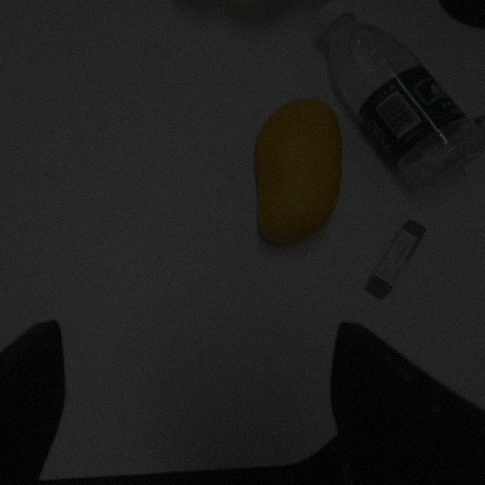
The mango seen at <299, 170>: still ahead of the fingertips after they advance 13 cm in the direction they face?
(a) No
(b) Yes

(b) Yes

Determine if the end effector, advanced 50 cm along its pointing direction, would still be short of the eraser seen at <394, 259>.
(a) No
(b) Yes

(a) No

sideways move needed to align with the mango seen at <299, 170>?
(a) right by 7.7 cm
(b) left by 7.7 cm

(a) right by 7.7 cm

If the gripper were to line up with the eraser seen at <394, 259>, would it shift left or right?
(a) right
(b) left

(a) right

